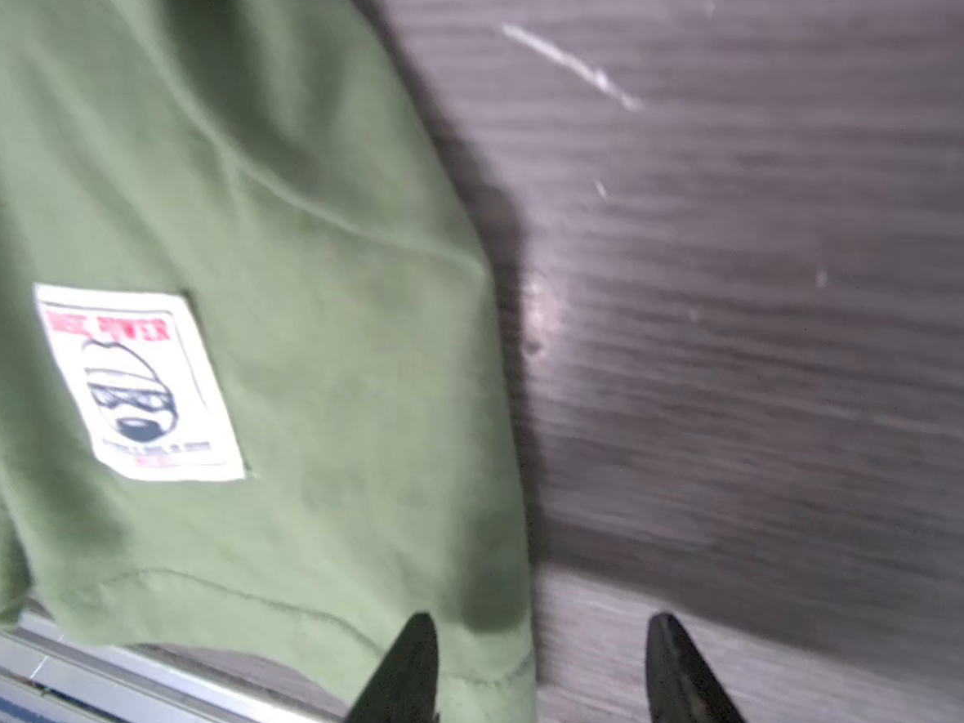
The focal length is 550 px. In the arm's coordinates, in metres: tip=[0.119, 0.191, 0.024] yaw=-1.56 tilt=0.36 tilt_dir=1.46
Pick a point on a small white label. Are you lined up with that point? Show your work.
Small white label: at (125, 343)
Spot straight below the gripper: (571, 573)
Offset right in the image ≈ -0.076 m
Offset up in the image ≈ 0.043 m
Image right, in the arm's axes = (cos(yaw), sin(yaw)) = (cos(-1.56), sin(-1.56)) = (0.011, -1.000)
Image up, in the arm's axes = (-sin(yaw), cos(yaw)) = (1.000, 0.011)
Move = offset right × image right + offset up × image up = -0.076 × (0.011, -1.000) + 0.043 × (1.000, 0.011) = (0.042, 0.076) m
Goal = tip + move = (0.119, 0.191) + (0.042, 0.076) = (0.161, 0.267) m
Distance to move = √(0.042² + 0.076²) = 0.087 m
Lined up (within 0.02 m)? 0.087 ≥ 0.02, so no
